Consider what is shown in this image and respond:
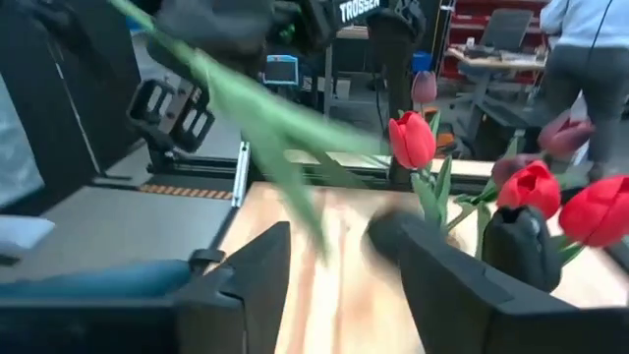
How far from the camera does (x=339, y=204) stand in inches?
28.26

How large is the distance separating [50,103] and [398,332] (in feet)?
8.133

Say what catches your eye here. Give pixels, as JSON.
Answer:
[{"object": "person", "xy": [590, 59]}]

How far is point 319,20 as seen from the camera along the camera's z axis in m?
0.317

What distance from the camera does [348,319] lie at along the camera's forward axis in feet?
1.539

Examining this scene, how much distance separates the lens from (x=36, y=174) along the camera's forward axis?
1933 millimetres

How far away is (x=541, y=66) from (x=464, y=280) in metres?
3.369

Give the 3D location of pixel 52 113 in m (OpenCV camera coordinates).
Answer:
(-1.693, -0.416, 2.018)

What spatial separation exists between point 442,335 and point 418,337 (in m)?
0.428

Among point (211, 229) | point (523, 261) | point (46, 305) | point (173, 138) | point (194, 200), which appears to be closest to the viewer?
point (46, 305)

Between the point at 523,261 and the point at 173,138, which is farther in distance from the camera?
the point at 173,138

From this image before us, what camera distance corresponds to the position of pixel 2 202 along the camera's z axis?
5.744 feet

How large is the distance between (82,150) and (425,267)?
2.772 meters

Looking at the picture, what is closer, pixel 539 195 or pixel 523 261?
pixel 523 261

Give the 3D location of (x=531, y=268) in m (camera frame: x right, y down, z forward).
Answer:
(0.099, 0.042, 0.146)

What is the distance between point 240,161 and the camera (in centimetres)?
73.5

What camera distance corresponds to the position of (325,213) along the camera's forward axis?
0.686 meters

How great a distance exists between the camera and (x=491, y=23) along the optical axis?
3253 millimetres
